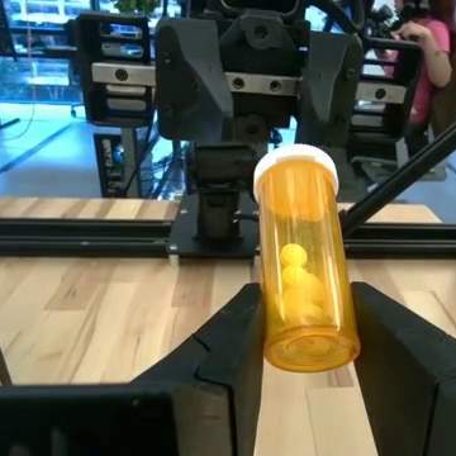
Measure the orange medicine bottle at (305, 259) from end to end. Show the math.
Physical size ≈ 6.3 cm
Opposite edges: (298, 144), (313, 372)
Size in the image = √((313 − 298)² + (372 − 144)²) = 228 px
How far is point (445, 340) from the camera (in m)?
0.073
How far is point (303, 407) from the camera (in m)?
0.334
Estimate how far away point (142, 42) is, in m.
0.214
